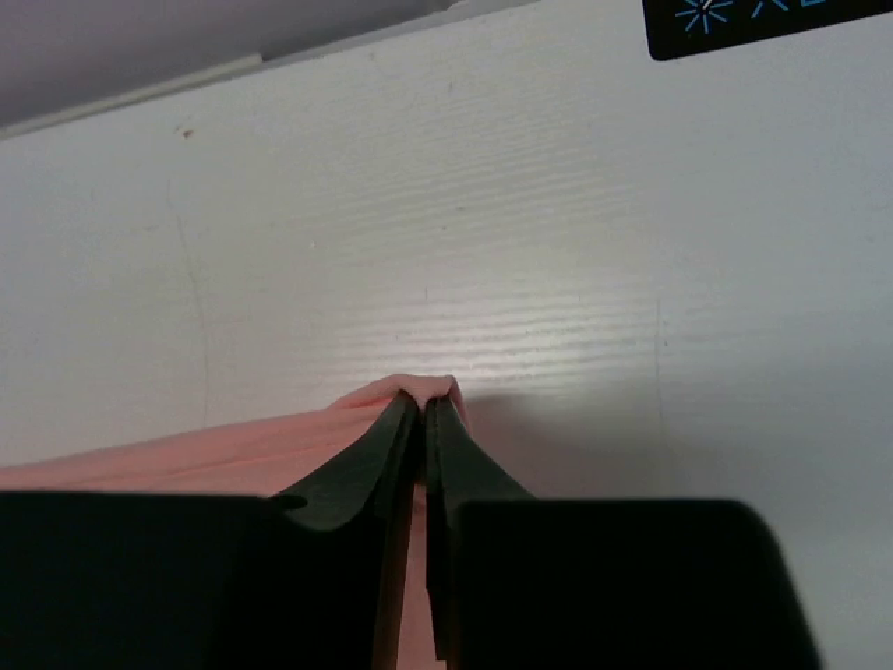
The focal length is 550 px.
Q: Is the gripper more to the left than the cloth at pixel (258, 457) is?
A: No
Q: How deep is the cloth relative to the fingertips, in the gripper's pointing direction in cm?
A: 2.4 centimetres
